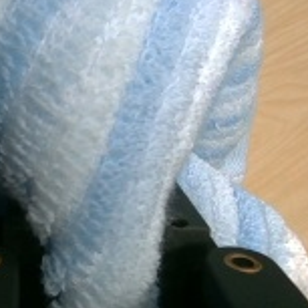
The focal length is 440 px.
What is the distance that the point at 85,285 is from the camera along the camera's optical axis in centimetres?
7.3

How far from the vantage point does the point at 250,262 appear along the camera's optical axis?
7.9cm

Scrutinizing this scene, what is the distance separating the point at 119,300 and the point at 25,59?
0.145 ft

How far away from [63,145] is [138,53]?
0.021 m

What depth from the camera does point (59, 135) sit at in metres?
0.072

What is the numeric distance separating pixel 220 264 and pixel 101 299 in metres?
0.021

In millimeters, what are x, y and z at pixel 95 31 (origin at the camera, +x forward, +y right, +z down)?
(75, -10, -21)

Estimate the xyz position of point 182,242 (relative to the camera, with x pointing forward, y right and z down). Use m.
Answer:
(0.081, 0.005, 0.016)

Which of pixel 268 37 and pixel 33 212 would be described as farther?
pixel 268 37

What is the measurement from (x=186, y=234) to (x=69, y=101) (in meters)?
0.032

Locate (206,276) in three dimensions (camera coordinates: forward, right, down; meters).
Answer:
(0.075, 0.008, 0.020)

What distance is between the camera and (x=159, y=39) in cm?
7.9

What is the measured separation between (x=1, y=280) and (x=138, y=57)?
0.044 meters

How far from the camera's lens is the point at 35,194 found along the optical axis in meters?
0.074

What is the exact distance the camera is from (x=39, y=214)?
0.074 metres

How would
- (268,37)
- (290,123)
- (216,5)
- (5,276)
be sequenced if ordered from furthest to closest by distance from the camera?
1. (268,37)
2. (290,123)
3. (216,5)
4. (5,276)

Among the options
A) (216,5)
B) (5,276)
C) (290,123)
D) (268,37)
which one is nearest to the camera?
(5,276)

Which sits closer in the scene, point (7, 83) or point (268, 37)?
point (7, 83)

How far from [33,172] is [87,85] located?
0.017 meters

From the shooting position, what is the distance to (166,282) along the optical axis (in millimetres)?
80

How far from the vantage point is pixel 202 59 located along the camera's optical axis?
0.084 m

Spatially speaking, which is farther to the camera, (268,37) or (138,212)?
(268,37)

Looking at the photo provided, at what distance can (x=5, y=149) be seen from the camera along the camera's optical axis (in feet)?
0.241
